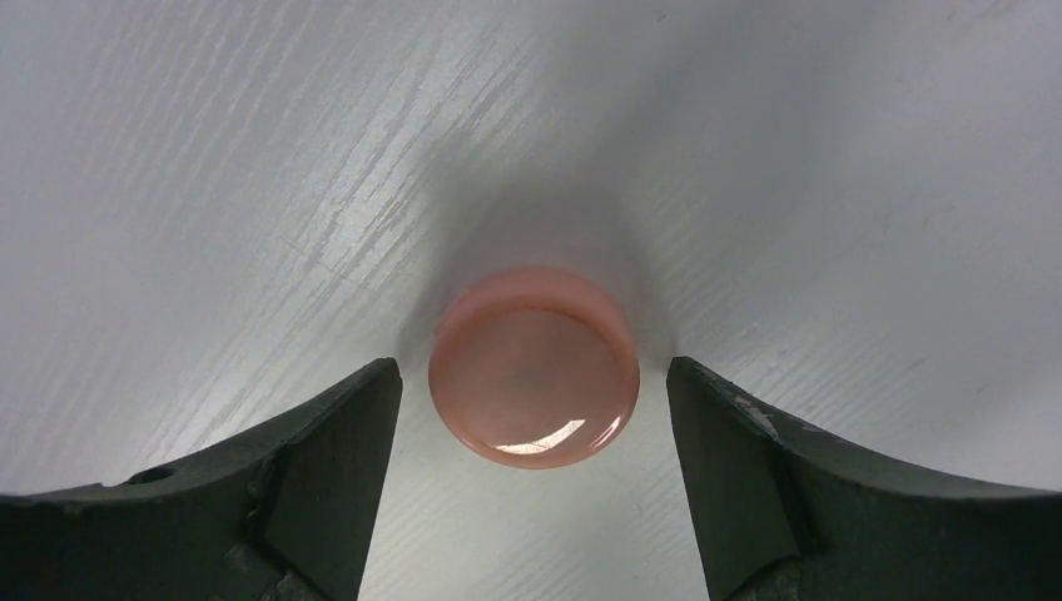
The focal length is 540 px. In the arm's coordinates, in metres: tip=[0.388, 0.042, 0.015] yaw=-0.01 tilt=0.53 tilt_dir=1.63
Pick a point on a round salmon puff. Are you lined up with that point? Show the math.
Round salmon puff: at (535, 403)
Spot straight below the gripper: (532, 369)
Error right in the image ≈ 0.001 m
Error up in the image ≈ -0.003 m
Image right, in the arm's axes = (cos(yaw), sin(yaw)) = (cos(-0.01), sin(-0.01)) = (1.000, -0.010)
Image up, in the arm's axes = (-sin(yaw), cos(yaw)) = (0.010, 1.000)
Move = error right * image right + error up * image up = 0.001 * (1.000, -0.010) + (-0.003) * (0.010, 1.000) = (0.001, -0.003) m
Goal = tip + move = (0.388, 0.042) + (0.001, -0.003) = (0.389, 0.039) m
Length of the move = sqrt(0.001^2 + (-0.003)^2) = 0.003 m
Lined up (within 0.02 m)? 0.003 < 0.02, so yes
